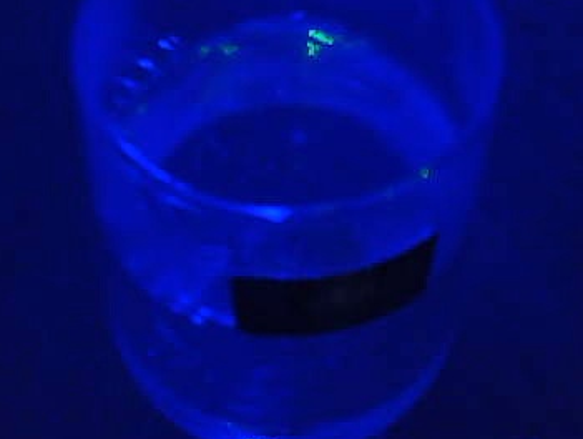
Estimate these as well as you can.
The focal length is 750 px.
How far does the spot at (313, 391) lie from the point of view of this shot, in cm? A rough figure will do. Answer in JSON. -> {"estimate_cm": 13}
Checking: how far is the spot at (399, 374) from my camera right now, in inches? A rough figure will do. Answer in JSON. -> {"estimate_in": 5}
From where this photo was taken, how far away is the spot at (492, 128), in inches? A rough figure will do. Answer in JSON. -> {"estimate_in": 14}
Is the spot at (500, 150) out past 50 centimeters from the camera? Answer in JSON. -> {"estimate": false}
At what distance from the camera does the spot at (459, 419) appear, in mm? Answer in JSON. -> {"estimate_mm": 299}
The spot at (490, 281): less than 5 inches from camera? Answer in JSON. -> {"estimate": false}
